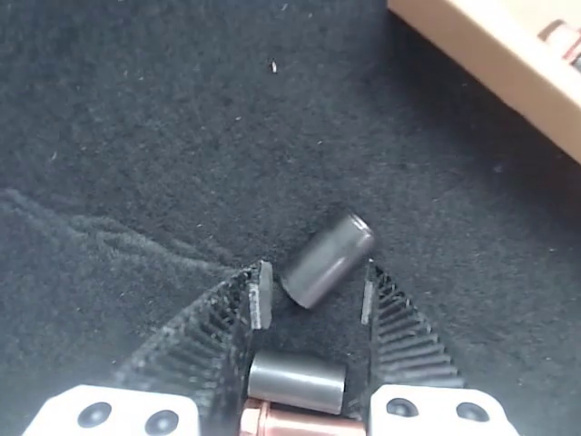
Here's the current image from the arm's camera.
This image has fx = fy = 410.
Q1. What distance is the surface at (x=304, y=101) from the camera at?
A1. 15.0 cm.

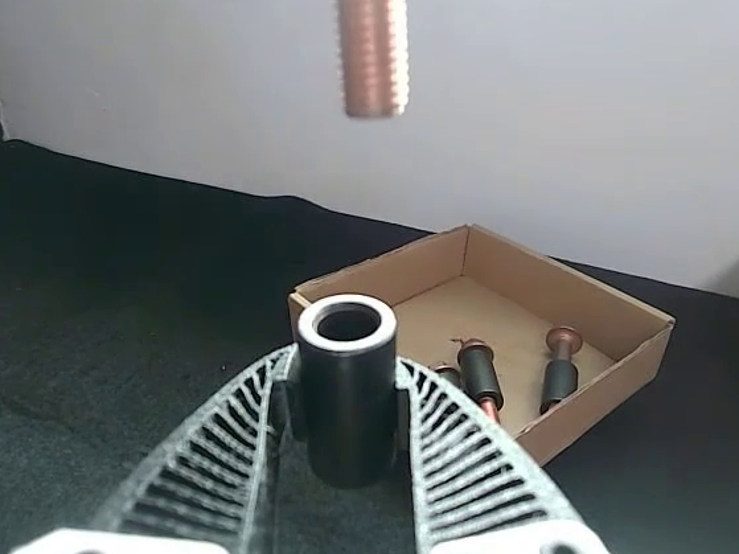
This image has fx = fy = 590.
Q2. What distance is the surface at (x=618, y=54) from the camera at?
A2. 40.9 cm.

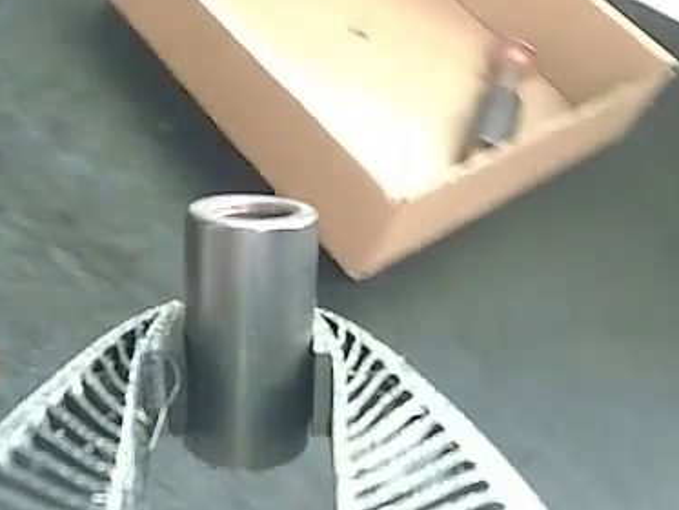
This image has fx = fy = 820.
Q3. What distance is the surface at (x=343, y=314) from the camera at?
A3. 25.0 cm.

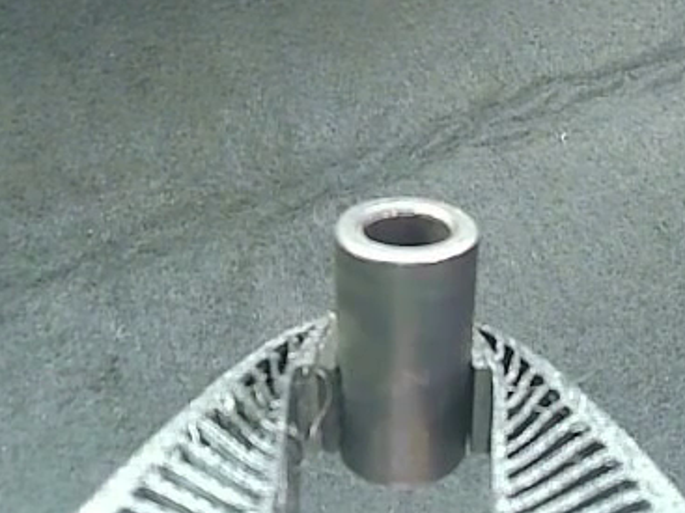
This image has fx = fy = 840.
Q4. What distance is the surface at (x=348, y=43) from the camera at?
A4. 24.9 cm.

